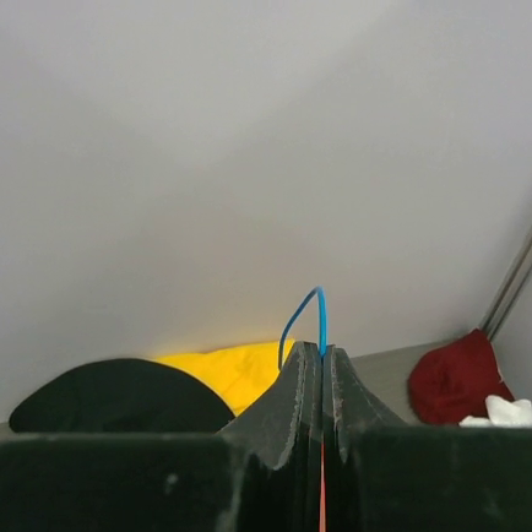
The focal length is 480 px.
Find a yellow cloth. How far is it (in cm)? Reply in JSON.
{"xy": [239, 373], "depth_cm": 71.4}
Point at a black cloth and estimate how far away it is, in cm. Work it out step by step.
Location: (112, 395)
Opposite edges: (31, 395), (216, 395)
Span in pixels = 216 - 31 = 185 px
True span: about 24.7 cm
Distance from the camera = focal length * true span / span in pixels = 480 * 24.7 / 185 = 64.1 cm
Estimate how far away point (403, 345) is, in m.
0.920
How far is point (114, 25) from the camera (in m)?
0.416
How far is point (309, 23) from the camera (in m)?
0.473
